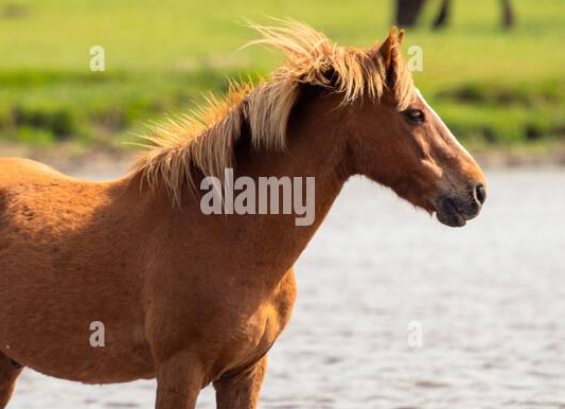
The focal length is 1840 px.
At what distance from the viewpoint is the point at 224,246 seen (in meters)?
6.96

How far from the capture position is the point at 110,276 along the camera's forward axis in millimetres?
7151

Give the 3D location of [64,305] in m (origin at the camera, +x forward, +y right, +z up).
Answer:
(7.20, -0.86, -0.40)

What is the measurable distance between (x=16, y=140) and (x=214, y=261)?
12367 millimetres

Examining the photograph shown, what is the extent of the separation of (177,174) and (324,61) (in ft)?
2.45

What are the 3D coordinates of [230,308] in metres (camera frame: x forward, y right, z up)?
(6.85, -0.19, -0.39)

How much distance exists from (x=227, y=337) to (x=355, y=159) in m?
0.84

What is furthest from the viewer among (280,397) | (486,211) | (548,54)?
(548,54)

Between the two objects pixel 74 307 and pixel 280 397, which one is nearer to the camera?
pixel 74 307

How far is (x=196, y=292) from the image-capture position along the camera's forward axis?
271 inches

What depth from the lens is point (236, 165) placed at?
7093 millimetres

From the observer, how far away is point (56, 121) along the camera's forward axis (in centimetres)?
1921

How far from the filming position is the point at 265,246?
6.94m

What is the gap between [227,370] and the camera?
7.02 meters

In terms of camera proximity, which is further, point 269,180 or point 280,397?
point 280,397

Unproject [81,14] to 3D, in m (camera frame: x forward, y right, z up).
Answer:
(24.52, -2.68, 2.53)

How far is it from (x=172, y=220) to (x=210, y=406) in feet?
12.6

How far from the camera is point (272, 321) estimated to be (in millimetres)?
6996

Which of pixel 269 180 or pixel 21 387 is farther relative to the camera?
pixel 21 387

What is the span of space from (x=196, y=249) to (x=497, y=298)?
6.87 m

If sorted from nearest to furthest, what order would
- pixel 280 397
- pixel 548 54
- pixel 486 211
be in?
pixel 280 397, pixel 486 211, pixel 548 54

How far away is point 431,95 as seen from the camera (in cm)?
1935

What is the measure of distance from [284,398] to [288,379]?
0.53 metres
